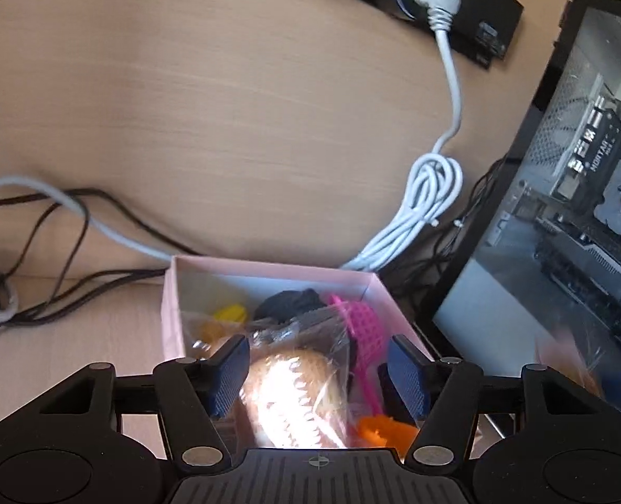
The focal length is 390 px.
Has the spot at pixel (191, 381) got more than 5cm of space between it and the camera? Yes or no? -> yes
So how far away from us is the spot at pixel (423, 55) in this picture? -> 31.3cm
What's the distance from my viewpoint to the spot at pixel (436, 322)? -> 39.5cm
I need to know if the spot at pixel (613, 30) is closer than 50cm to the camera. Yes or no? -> yes
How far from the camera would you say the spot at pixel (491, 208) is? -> 33.8cm
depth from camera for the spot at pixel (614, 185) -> 23.8cm
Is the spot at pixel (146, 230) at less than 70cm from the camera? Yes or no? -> yes
